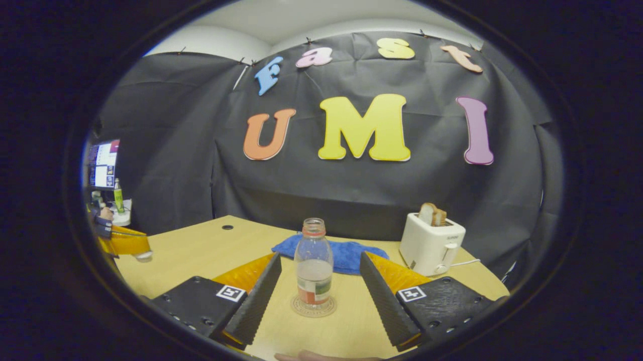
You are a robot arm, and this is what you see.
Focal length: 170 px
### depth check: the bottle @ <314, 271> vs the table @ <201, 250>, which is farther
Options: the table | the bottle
the table

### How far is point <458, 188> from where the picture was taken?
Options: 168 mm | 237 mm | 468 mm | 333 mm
468 mm

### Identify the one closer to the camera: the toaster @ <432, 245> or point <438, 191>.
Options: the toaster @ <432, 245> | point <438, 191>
the toaster @ <432, 245>

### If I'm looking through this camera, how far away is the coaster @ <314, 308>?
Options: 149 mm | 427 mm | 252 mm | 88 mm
252 mm

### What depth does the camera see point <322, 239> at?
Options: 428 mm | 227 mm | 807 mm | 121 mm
227 mm

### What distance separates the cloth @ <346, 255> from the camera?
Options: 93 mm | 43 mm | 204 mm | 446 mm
446 mm

